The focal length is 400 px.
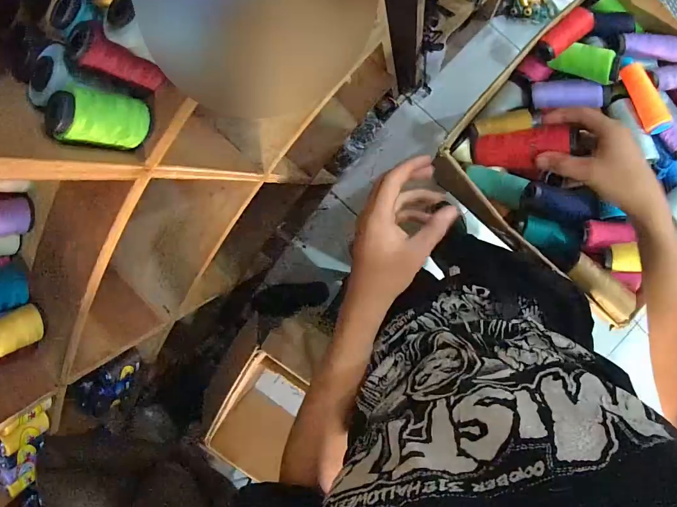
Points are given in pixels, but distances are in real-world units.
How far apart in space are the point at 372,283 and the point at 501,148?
185 mm

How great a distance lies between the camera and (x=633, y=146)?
0.27 metres

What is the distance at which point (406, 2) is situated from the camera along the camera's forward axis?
589 mm

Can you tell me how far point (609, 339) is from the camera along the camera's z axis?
44.3cm

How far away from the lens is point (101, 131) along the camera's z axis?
0.871 ft

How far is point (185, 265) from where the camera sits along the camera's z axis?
0.72m

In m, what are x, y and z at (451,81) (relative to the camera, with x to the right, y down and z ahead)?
(0.344, -0.559, 1.146)

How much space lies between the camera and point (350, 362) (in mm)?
351

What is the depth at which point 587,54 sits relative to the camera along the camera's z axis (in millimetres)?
409

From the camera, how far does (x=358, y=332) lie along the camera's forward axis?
34.7cm

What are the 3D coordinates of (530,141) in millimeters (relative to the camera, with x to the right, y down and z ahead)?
(180, -108, 334)

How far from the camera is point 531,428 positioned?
182 millimetres

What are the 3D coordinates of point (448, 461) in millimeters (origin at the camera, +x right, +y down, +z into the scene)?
(56, 119, 194)
